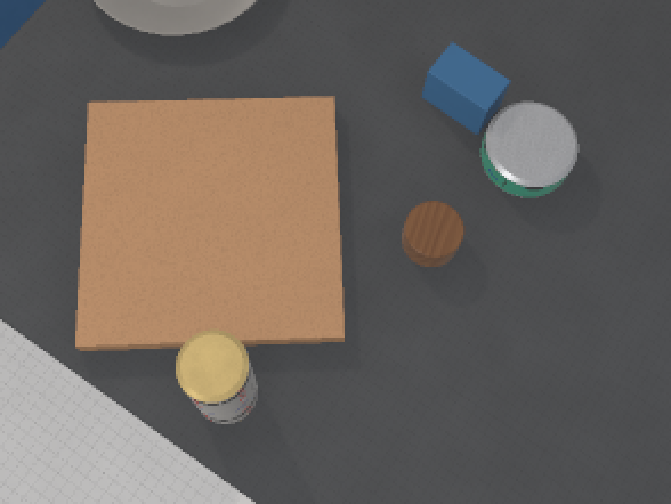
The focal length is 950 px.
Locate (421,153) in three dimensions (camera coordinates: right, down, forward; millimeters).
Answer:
(80, -92, 890)

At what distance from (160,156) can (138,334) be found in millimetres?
163

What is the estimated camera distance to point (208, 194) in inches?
33.49

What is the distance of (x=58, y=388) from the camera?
5.064 ft

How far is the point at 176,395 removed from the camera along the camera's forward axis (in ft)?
2.690

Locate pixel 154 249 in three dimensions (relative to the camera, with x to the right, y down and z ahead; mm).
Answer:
(-158, -2, 835)

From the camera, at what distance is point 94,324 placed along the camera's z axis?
81.4 centimetres

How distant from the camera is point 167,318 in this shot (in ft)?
2.682

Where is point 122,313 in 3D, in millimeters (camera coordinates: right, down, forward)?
(-182, 52, 818)

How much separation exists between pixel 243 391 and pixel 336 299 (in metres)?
0.148

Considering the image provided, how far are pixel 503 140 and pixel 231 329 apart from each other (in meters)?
0.296

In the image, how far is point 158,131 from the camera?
2.846 ft

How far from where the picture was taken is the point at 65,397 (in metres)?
1.540

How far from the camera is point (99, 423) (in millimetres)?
1530

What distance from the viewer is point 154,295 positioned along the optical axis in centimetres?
82.3
